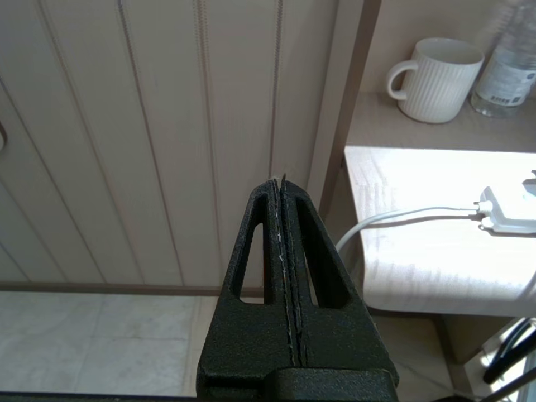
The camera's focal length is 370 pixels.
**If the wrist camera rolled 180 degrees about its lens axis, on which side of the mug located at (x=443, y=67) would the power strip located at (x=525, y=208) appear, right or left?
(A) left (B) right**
A

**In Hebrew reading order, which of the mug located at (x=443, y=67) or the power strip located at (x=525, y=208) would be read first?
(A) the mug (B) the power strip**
B

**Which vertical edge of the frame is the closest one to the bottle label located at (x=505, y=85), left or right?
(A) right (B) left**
A

